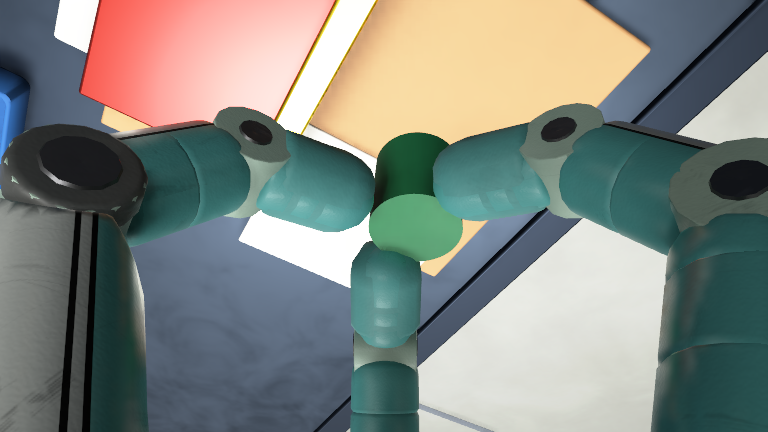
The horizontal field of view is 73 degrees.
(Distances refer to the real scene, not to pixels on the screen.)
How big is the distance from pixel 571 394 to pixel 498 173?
202.4cm

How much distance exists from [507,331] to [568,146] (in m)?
1.686

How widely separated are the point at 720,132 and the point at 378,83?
1211 millimetres

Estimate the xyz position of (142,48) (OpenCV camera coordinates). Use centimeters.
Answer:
(-12.3, -8.5, 26.5)

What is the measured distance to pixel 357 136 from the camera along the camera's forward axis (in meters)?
0.309

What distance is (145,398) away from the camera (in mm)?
62

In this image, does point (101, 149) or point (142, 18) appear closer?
point (101, 149)

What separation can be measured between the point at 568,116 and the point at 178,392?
1.655 ft

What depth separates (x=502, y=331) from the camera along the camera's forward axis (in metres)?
1.695

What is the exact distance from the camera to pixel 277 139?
4.08 inches

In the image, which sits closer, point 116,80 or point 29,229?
point 29,229

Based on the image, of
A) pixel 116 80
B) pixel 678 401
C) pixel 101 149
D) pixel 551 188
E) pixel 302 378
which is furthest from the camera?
pixel 302 378

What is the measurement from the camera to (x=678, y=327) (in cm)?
6.2

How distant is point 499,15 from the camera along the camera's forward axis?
26.1cm

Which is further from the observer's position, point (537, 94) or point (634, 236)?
point (537, 94)

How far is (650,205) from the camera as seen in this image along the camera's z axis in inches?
3.08

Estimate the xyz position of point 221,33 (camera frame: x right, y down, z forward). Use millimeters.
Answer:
(-80, -90, 259)

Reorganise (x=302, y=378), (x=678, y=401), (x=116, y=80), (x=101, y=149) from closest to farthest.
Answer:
(x=678, y=401), (x=101, y=149), (x=116, y=80), (x=302, y=378)

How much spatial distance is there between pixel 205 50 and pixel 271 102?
4.1 centimetres

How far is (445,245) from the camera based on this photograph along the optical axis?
12.5 centimetres

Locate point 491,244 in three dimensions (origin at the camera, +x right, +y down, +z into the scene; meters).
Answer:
(0.075, 0.020, 0.364)

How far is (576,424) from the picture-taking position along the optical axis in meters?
2.026

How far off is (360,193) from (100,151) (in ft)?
0.162
